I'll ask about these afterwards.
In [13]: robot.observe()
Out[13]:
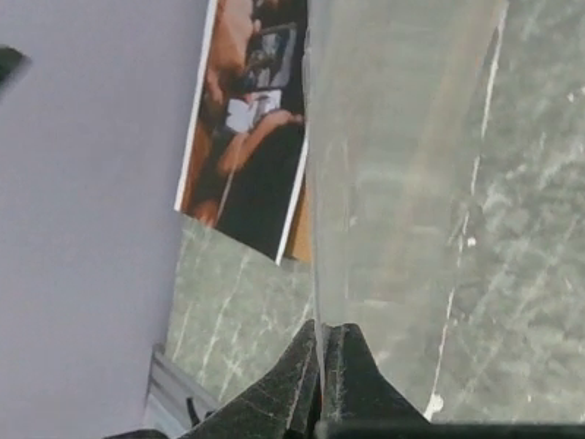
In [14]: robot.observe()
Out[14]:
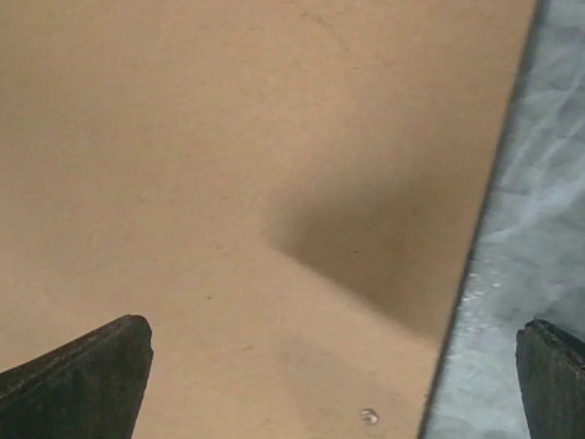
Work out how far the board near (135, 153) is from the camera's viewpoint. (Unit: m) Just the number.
0.206
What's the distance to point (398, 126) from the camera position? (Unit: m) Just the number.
0.155
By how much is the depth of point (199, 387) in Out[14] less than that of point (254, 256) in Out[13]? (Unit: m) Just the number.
0.505
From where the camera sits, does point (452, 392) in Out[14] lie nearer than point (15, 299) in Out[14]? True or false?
True.
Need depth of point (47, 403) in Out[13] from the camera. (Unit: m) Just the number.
0.855
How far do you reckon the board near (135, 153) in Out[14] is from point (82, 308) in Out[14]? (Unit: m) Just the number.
0.068
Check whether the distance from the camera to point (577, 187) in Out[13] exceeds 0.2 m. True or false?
True.
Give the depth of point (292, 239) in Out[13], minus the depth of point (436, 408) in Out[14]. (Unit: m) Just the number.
0.483
